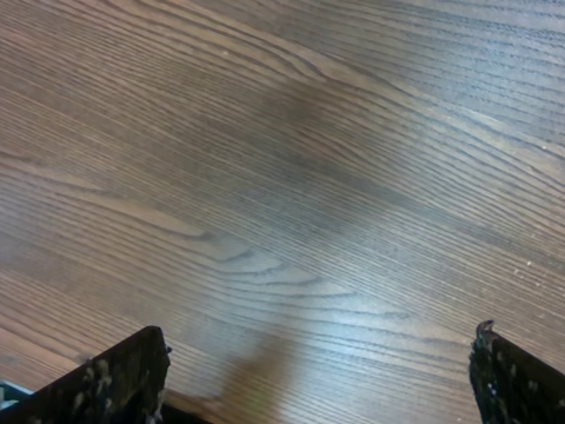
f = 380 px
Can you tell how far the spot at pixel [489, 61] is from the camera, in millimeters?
Somewhere near 237mm.
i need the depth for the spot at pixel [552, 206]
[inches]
Close to 10.0in.
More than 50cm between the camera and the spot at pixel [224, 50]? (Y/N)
N.
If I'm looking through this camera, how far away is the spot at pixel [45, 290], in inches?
15.5in or so.
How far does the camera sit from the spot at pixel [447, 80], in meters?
Estimated at 0.247m.
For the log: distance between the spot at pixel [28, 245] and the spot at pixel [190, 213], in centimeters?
It comes to 17.0cm.
